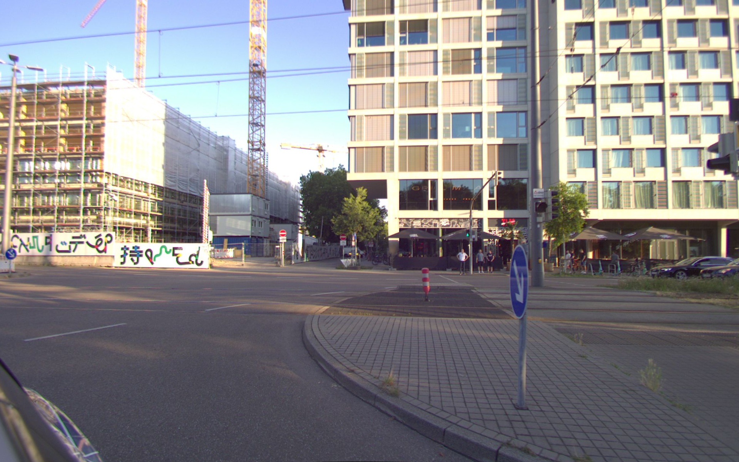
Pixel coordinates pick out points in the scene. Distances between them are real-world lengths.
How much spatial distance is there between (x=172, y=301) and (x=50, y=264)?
33.4 metres

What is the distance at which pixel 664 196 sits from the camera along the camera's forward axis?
33.3 meters

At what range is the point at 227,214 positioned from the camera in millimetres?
51943

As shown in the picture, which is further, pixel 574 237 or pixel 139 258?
pixel 139 258

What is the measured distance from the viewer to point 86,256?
33.8m

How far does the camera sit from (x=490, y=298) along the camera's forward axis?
424 inches

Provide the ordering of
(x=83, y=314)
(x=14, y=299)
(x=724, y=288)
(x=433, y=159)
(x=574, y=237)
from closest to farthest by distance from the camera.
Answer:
(x=83, y=314), (x=14, y=299), (x=724, y=288), (x=574, y=237), (x=433, y=159)

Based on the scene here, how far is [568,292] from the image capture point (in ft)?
40.2

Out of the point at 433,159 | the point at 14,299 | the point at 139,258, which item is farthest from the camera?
the point at 433,159

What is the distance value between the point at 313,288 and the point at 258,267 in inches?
853

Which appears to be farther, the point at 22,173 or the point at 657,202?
the point at 22,173

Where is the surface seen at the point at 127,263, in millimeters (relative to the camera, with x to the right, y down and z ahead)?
(-20187, 2796, 32854)

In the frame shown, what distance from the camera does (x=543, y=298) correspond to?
10.7 m

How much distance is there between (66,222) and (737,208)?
2674 inches

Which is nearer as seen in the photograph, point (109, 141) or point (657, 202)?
point (657, 202)

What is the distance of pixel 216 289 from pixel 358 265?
20.6 m

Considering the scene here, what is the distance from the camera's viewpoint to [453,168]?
37.0 metres

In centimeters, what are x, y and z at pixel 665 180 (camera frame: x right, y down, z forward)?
(2609, -413, 3320)

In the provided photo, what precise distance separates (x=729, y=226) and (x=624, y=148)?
11.8m

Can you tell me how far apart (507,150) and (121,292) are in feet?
110

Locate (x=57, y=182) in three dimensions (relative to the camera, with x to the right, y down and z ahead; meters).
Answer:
(-36.66, -5.52, 45.93)

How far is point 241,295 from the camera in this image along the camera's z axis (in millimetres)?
11550

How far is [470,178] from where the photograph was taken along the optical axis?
1440 inches
